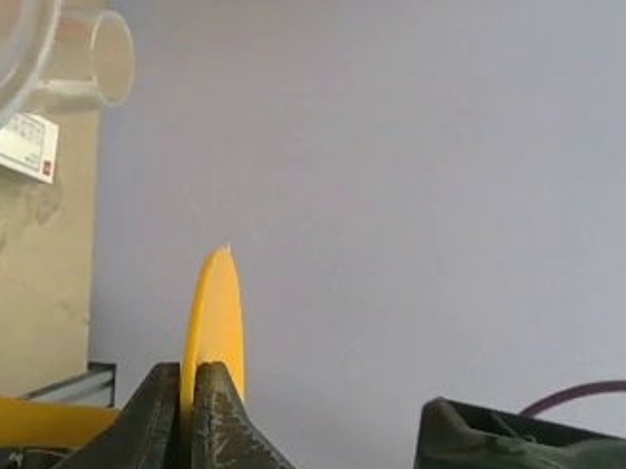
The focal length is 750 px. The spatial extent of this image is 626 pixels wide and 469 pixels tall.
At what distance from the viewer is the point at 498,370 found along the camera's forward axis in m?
0.779

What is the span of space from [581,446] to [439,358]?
0.518 m

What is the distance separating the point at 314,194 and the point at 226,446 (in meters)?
0.702

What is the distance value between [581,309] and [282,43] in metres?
0.409

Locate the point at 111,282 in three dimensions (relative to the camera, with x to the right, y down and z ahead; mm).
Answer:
(-232, 55, 840)

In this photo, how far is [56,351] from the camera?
73.9 cm

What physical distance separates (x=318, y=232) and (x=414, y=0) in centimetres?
25.6

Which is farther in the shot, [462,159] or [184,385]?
[462,159]

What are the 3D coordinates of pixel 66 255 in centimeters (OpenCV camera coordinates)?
(-25.6, 2.2, 75.1)

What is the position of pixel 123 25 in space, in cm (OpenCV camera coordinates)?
(-11.9, -13.1, 45.9)

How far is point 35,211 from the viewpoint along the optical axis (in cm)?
68.8

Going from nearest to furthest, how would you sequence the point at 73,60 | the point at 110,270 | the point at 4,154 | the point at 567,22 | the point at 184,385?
the point at 184,385 < the point at 73,60 < the point at 4,154 < the point at 567,22 < the point at 110,270

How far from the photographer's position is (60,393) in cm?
73.7

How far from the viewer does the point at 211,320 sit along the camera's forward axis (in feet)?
0.477

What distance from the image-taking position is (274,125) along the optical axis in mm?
801

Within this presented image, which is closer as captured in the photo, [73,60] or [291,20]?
[73,60]

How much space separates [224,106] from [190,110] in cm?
4.0

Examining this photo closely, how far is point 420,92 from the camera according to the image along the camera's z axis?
30.60 inches

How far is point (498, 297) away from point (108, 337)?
0.433 m

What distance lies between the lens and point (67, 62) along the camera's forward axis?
43.0cm

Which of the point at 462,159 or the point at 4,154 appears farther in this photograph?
the point at 462,159

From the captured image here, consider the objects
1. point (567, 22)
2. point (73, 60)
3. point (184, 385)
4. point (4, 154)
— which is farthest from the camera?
point (567, 22)

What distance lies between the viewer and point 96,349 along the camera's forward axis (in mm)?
849
